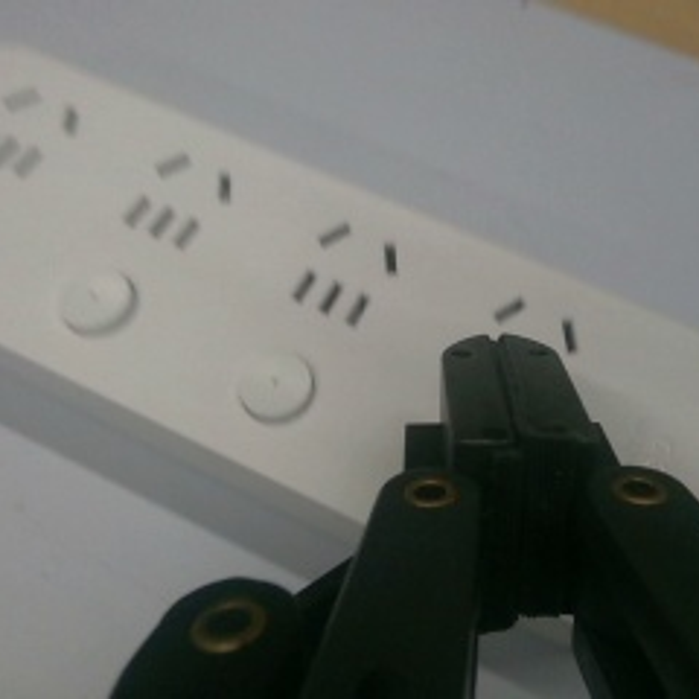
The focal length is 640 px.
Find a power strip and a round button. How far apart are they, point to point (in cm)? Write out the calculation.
Power strip: at (205, 286), depth ≈ 13.0 cm
Round button: at (278, 382), depth ≈ 12.2 cm
Gap across the image ≈ 2.6 cm
Depth gap = 13.0 - 12.2 = 0.8 cm
Total distance = √(gap across the image² + depth gap²) = √(2.6² + 0.8²) = 2.7 cm
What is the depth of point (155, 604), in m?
0.135
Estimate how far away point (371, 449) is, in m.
0.118
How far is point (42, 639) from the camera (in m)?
0.130
